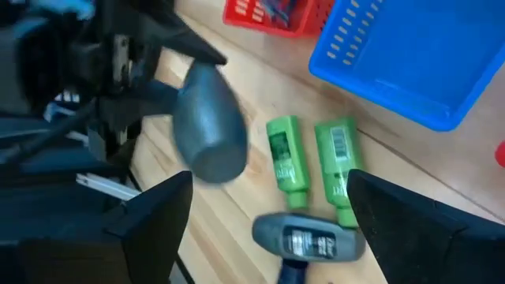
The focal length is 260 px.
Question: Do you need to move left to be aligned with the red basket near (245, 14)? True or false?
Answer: True.

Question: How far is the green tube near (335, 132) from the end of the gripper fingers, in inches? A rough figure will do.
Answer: 6 inches.

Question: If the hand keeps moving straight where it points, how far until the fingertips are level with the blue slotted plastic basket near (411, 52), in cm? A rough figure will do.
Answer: 13 centimetres.

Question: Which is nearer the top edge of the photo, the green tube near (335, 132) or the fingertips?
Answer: The green tube near (335, 132).

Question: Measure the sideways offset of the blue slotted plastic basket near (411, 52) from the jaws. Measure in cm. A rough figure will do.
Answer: Right by 12 centimetres.

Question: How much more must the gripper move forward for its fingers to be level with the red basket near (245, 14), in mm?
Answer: 235 millimetres.

